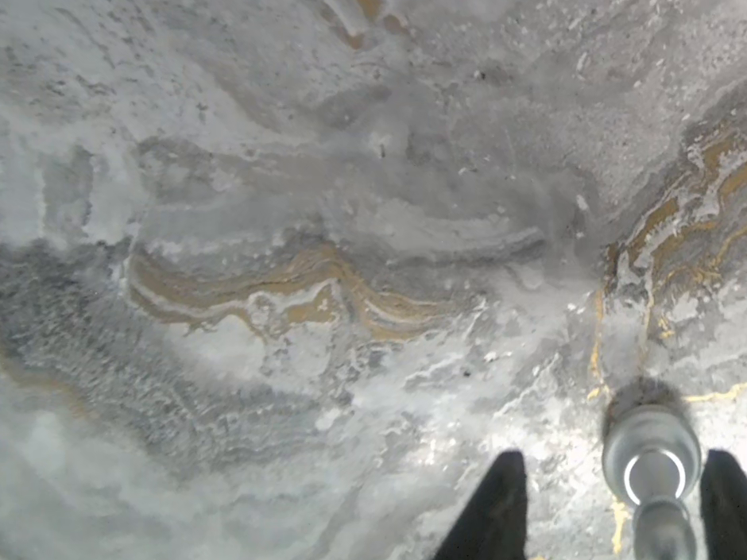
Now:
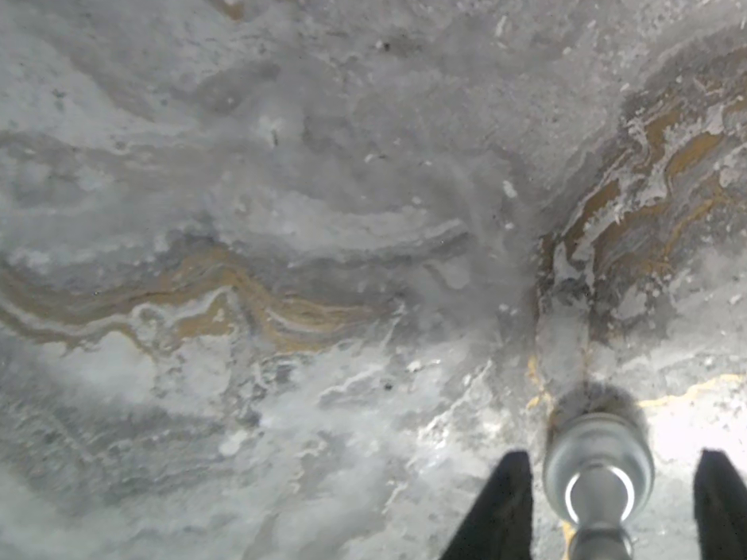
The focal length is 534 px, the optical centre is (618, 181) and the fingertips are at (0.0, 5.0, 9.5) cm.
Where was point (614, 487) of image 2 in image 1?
[669, 468]
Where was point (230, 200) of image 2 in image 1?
[340, 203]
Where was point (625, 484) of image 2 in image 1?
[678, 467]
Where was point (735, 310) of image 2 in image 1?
out of view
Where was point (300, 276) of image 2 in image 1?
[396, 272]
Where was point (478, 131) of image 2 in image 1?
[557, 151]
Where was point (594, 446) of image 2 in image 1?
[650, 433]
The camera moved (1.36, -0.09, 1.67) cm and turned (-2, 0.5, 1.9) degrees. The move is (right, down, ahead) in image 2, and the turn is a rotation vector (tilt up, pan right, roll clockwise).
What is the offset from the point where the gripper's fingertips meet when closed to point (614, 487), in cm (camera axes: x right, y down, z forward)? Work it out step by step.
In image 1: (669, 468)
Lens distortion: small
Without the rotation = (669, 468) rotated by (2, -0.5, -1.9) degrees = (672, 442)
Disparity in x = 672 − 614 = 58 px
Pixels from centre = 672 − 618 = 54 px
Depth = (focal length × move right − pixels from centre × move ahead) / disparity = (534 × 1.36 − 54 × 1.67) / 58 = (726.24 − 90.18) / 58 = 636.06 / 58 = 11.0 cm
Right of the camera ≈ -0.1 cm
Down from the camera ≈ 5.9 cm
Offset = (right, down, depth) − fingertips = (-0.1, 5.9, 11.0) − (0.0, 5.0, 9.5) = (-0.1, 0.9, 1.5) cm
Between the fingers? maybe
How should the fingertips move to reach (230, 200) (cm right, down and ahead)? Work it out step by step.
In image 1: (340, 203)
Lens distortion: small
Without the rotation = (340, 203) rotated by (2, -0.5, -1.9) degrees = (335, 194)
Disparity in x = 335 − 230 = 105 px
Pixels from centre = 335 − 618 = -283 px
Depth = (focal length × move right − pixels from centre × move ahead) / disparity = (534 × 1.36 − (-283) × 1.67) / 105 = (726.24 − (-472.61)) / 105 = 1198.85 / 105 = 11.4 cm
Right of the camera = (x − centre x) × depth / focal length = (230 − 618) × 11.4 / 534 = -8.3 cm
Down from the camera = (y − centre y) × depth / focal length = (200 − 181) × 11.4 / 534 = 0.4 cm
Offset = (right, down, depth) − fingertips = (-8.3, 0.4, 11.4) − (0.0, 5.0, 9.5) = (-8.3, -4.6, 1.9) cm
Between the fingers? no
